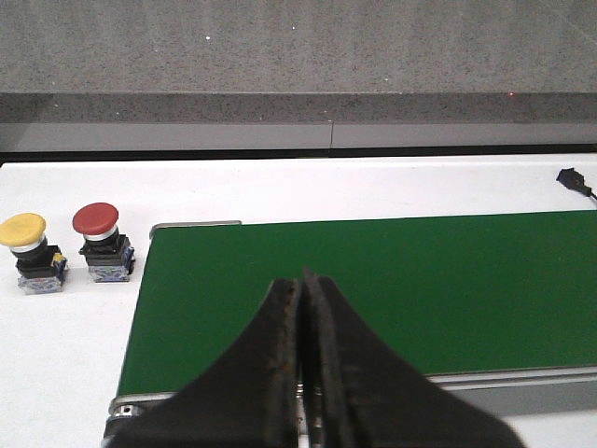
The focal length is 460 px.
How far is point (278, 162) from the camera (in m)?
0.59
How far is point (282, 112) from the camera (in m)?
0.55
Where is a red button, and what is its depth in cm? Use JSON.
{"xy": [96, 218], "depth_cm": 40.6}
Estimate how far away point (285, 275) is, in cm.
37.0
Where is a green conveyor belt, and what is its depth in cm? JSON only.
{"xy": [465, 293], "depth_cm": 35.7}
